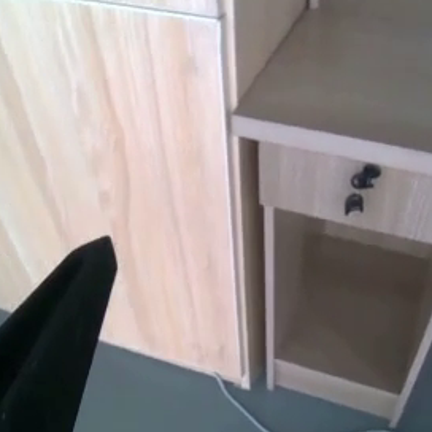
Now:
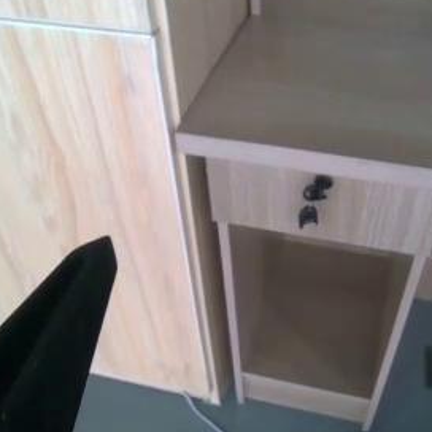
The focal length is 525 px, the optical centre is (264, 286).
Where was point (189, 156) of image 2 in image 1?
[243, 139]
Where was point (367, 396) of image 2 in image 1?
[397, 392]
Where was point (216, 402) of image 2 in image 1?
[247, 387]
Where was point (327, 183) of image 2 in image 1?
[376, 172]
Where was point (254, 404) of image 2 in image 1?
[284, 391]
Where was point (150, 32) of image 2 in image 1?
[216, 16]
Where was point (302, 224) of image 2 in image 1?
[347, 212]
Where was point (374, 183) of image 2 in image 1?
[421, 174]
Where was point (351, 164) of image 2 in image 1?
[401, 154]
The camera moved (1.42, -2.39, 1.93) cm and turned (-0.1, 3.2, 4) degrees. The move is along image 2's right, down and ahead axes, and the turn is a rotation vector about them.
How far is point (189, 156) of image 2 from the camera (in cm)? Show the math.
In image 1: (243, 139)
Lens distortion: small
Corrected for the turn = (243, 139) rotated by (0.1, -3.2, -4) degrees = (203, 140)
Parallax in y = 140 − 156 = -16 px
Pixels from centre = 140 − 286 = -146 px
Depth = (focal length × move down − pixels from centre × move ahead) / parallax = (525 × (-2.39) − (-146) × 1.93) / (-16) = (-1254.75 − (-281.78)) / (-16) = -972.97 / (-16) = 60.8 cm
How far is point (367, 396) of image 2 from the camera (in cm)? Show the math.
In image 1: (397, 392)
Lens distortion: small
Corrected for the turn = (397, 392) rotated by (0.1, -3.2, -4) degrees = (373, 381)
Parallax in y = 381 − 396 = -15 px
Pixels from centre = 381 − 286 = 95 px
Depth = (focal length × move down − pixels from centre × move ahead) / parallax = (525 × (-2.39) − 95 × 1.93) / (-15) = (-1254.75 − 183.35) / (-15) = -1438.1 / (-15) = 95.9 cm
